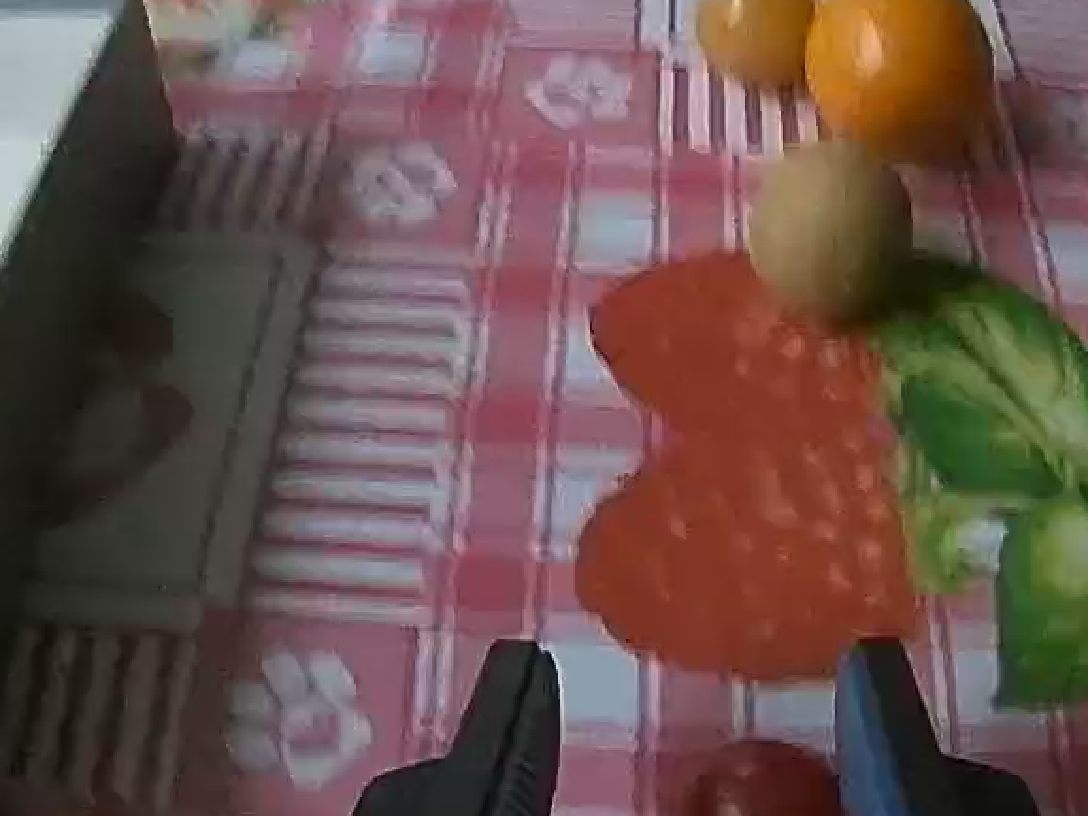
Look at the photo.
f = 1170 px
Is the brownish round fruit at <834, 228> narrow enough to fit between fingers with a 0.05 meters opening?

Yes.

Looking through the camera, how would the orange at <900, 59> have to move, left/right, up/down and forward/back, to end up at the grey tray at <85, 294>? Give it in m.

0.127 meters left; 0.039 meters down; 0.022 meters back.

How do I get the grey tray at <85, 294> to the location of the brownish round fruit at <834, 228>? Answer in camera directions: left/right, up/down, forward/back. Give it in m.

0.114 meters right; 0.009 meters up; 0.007 meters forward.

